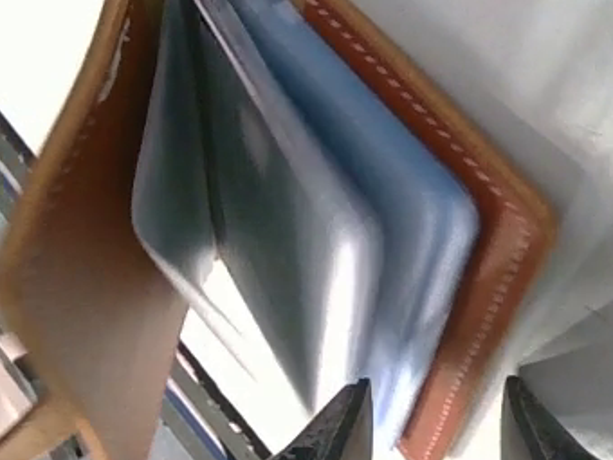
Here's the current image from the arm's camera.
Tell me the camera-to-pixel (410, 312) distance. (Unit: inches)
Roughly 5.1 inches.
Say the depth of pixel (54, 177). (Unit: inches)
Roughly 5.0 inches.
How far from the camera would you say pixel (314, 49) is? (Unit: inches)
Roughly 5.0 inches.
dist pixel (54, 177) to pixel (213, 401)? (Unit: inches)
Roughly 9.3 inches.
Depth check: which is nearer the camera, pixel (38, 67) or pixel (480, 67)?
Pixel (480, 67).
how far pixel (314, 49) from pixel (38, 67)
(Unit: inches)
Roughly 7.3 inches.
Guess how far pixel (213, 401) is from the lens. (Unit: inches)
Roughly 13.7 inches.
